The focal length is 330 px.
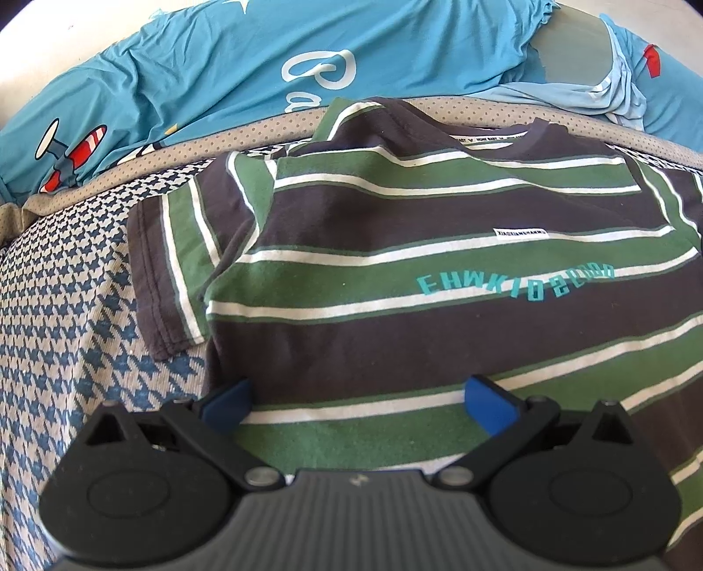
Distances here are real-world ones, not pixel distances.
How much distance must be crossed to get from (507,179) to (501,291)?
0.10 metres

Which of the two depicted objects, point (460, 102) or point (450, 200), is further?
point (460, 102)

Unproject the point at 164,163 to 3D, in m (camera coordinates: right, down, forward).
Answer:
(-0.209, -0.150, 0.284)

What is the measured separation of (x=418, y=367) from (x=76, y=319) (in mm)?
251

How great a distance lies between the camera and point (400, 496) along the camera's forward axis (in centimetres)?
5.3

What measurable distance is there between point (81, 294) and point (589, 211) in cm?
41.0

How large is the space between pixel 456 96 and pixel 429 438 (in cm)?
32.1

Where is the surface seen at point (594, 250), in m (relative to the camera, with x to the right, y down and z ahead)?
(0.161, -0.036, 0.181)

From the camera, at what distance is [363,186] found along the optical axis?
0.20 m

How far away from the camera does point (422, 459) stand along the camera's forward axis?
127 millimetres

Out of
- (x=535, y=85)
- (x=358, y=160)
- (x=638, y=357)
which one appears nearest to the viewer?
(x=638, y=357)

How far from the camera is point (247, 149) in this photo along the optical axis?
0.957ft

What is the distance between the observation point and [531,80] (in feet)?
0.88

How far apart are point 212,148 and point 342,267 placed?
0.23m

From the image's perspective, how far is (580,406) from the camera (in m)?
0.13

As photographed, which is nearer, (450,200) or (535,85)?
(450,200)

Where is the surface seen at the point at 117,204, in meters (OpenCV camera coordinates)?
(-0.248, -0.102, 0.259)

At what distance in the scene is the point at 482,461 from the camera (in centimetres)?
6.3

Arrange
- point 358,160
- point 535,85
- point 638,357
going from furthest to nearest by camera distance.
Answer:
1. point 535,85
2. point 358,160
3. point 638,357

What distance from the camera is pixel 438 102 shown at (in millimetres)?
280

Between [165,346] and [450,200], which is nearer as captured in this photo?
[165,346]

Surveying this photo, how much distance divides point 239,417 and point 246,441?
0.01m

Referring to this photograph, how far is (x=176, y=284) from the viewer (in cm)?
18.8
